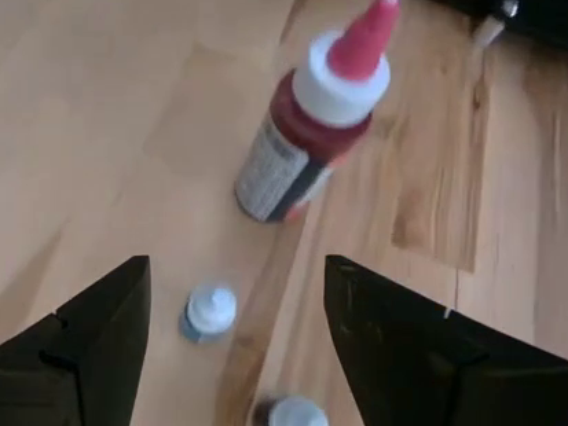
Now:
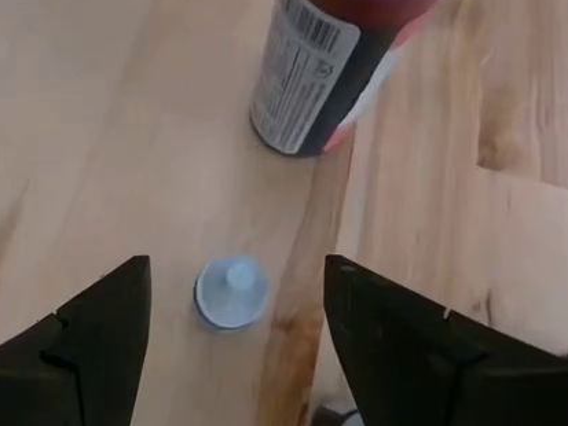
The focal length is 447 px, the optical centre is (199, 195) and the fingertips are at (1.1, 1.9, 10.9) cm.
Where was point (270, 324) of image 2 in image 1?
[233, 340]
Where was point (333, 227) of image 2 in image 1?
[285, 273]
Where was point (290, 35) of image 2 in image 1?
[267, 147]
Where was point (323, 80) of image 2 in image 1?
[285, 178]
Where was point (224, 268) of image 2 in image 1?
[210, 290]
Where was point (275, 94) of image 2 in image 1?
[254, 179]
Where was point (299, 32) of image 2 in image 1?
[272, 147]
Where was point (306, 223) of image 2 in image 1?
[266, 269]
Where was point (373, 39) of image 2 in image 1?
[315, 162]
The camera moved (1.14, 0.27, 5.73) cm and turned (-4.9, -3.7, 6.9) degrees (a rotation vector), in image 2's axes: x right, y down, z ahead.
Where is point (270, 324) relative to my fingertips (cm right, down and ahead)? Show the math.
In image 1: (233, 340)
Lens distortion: small
With the camera's turn undone = (233, 340) rotated by (4.9, 3.7, -6.9) degrees = (276, 293)
Shift in y = 293 - 324 = -31 px
Pixels from centre = 293 - 195 = 98 px
Depth = (focal length · move down - pixels from centre · move ahead) / shift = (447 · 0.27 - 98 · 5.73) / (-31) = (120.69 - 561.54) / (-31) = -440.85 / (-31) = 14.2 cm
Right of the camera = (x - centre x) · depth / focal length = (270 - 199) · 14.2 / 447 = 2.3 cm
Down from the camera = (y - centre y) · depth / focal length = (324 - 195) · 14.2 / 447 = 4.1 cm
From the fingertips = (right, down, depth) - fingertips = (2.3, 4.1, 14.2) - (1.1, 1.9, 10.9) = (1.2, 2.2, 3.3) cm
Between the fingers? no
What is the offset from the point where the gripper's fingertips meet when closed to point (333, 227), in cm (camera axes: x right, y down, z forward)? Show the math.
In image 1: (285, 273)
Lens distortion: small, but the point shifts too little to triangulate reliably
Depth by eye ≈ 14.5 cm
Right of the camera = (x - centre x) · depth / focal length = (333 - 199) · 14.5 / 447 = 4.3 cm
Down from the camera = (y - centre y) · depth / focal length = (227 - 195) · 14.5 / 447 = 1.0 cm
From the fingertips = (right, down, depth) - fingertips = (4.3, 1.0, 14.5) - (1.1, 1.9, 10.9) = (3.2, -0.9, 3.6) cm
Between the fingers? no
